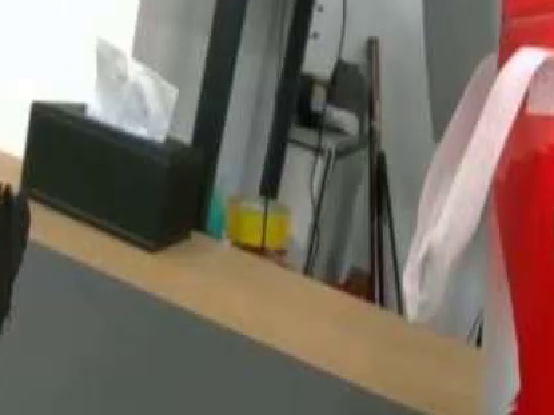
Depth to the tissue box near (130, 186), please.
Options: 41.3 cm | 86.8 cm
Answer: 86.8 cm
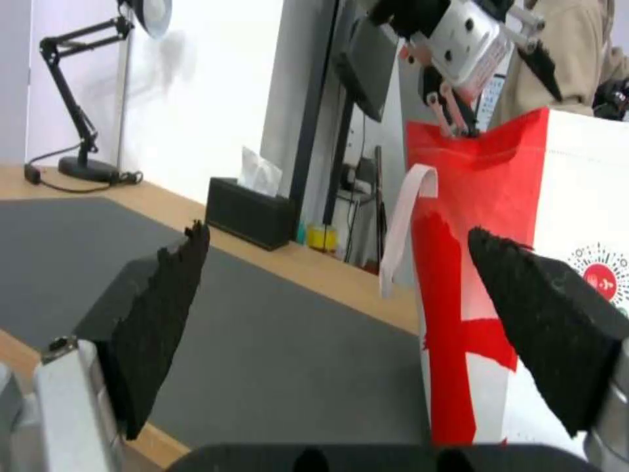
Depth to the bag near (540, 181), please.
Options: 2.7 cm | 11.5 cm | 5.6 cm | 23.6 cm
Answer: 23.6 cm
